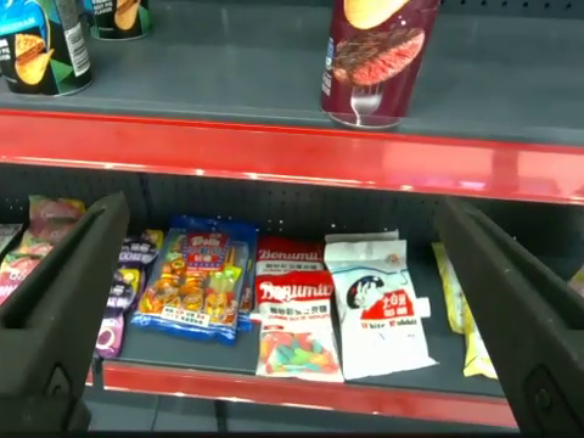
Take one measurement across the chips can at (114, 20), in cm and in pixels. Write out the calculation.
Actual span ≈ 5.9 cm
Edge pixels: (89, 20), (150, 20)
Apparent span = 150 - 89 = 61 px
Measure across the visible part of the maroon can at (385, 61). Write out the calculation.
Actual span ≈ 6.0 cm
Edge pixels: (327, 53), (419, 67)
Apparent span = sqrt((419 - 327)^2 + (67 - 53)^2) = 93 px
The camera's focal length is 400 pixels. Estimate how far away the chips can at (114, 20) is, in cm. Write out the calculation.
Depth = focal length * actual span / apparent span = 400 * 5.9 / 61 = 38.7 cm
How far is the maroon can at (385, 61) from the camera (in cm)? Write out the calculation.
Depth = focal length * actual span / apparent span = 400 * 6.0 / 93 = 25.8 cm
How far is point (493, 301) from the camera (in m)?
0.098
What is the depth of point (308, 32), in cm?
42.4
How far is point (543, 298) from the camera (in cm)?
8.9
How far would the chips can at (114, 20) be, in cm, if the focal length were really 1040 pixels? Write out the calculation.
Depth = focal length * actual span / apparent span = 1040 * 5.9 / 61 = 100.6 cm
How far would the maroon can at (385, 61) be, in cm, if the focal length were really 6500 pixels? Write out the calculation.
Depth = focal length * actual span / apparent span = 6500 * 6.0 / 93 = 419.4 cm
